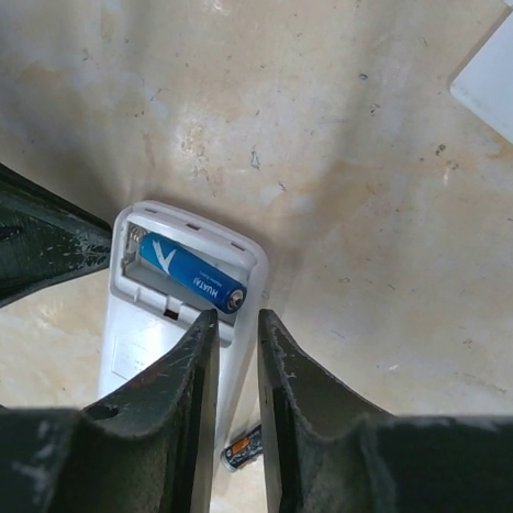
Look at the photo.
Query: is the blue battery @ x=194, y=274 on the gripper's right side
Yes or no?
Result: No
